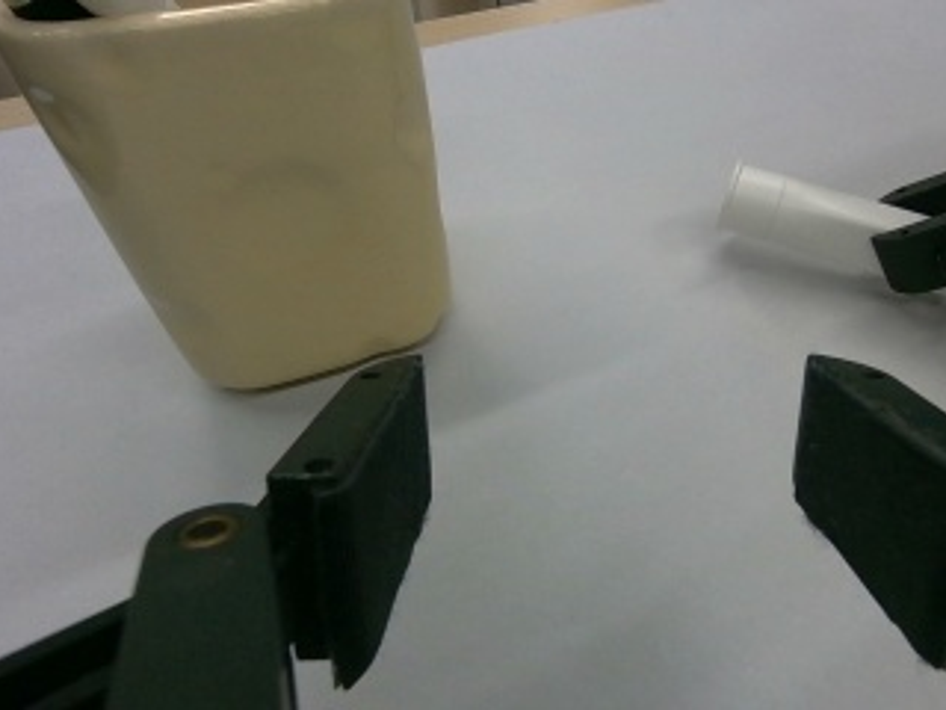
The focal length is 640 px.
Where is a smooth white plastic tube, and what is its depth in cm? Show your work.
Location: (820, 223)
Opposite edges: (809, 258), (829, 190)
Span in the image = sqrt((829 - 809)^2 + (258 - 190)^2) = 71 px
Physical span ≈ 2.5 cm
Distance = focal length * physical span / span in the image = 640 * 2.5 / 71 = 22.5 cm
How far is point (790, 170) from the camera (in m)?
0.302
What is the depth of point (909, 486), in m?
0.076
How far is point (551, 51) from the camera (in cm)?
39.3
